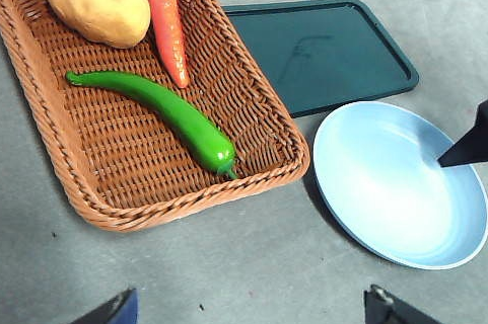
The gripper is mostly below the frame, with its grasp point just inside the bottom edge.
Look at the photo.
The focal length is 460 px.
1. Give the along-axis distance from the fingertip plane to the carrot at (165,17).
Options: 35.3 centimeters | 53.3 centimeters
35.3 centimeters
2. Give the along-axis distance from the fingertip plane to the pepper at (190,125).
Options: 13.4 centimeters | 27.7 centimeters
27.7 centimeters
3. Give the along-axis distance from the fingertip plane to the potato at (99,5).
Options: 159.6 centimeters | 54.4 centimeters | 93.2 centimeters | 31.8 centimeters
31.8 centimeters
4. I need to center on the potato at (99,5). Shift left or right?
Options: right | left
left
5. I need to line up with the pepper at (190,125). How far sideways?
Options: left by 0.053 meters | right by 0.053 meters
left by 0.053 meters
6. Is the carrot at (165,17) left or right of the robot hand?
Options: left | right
left
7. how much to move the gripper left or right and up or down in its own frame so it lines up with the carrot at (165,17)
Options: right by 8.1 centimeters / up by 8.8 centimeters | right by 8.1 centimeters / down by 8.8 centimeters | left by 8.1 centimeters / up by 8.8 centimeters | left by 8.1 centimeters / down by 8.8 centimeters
left by 8.1 centimeters / up by 8.8 centimeters
